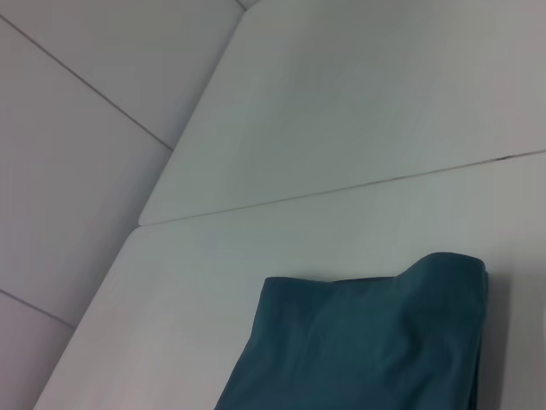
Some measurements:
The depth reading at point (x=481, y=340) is 0.375 m.
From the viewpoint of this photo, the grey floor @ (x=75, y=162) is 0.992 m away.
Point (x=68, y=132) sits 0.986 m from the camera.
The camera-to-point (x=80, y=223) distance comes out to 0.993 m.
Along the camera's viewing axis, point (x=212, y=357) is 0.589 m out.
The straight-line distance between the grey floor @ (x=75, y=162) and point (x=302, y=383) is 0.699 m.
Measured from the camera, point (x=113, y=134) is 1.041 m away.
